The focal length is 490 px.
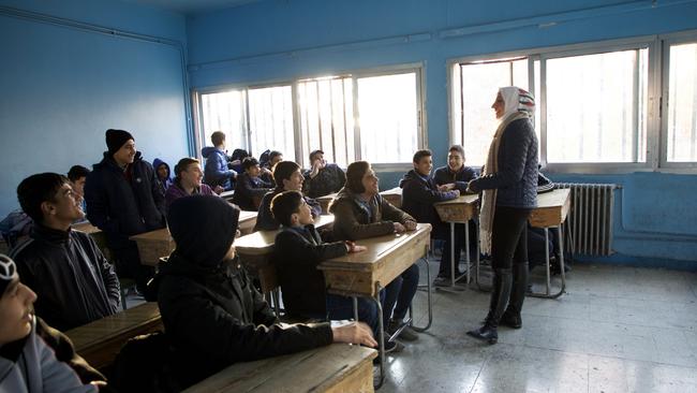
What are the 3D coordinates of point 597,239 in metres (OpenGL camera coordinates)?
(2.40, -0.42, -4.72)

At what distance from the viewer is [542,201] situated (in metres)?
3.82

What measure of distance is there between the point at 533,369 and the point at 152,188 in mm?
2716

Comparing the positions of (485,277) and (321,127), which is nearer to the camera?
(485,277)

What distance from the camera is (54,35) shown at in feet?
18.2

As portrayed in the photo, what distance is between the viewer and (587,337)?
304 centimetres

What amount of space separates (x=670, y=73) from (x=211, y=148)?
194 inches

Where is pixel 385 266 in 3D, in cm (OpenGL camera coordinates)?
(18, -34, -241)

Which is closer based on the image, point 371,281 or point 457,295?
point 371,281

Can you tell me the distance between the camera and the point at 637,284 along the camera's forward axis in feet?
13.4

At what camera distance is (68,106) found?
568 cm

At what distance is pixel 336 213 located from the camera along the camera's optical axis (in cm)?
286

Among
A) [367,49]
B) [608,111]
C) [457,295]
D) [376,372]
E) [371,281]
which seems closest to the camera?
[371,281]

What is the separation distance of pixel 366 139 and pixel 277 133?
1.40 meters

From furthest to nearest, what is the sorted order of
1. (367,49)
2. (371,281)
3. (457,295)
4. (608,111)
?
(367,49), (608,111), (457,295), (371,281)

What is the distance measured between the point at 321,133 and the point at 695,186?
4.10 m

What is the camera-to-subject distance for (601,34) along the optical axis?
15.2 ft

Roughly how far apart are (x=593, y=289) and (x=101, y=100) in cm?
577

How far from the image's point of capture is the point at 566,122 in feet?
16.3

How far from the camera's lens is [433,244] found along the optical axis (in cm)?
544

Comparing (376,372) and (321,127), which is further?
(321,127)

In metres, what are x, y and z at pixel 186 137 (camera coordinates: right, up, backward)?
(-2.40, 0.86, -7.24)

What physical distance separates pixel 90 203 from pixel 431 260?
3293 millimetres
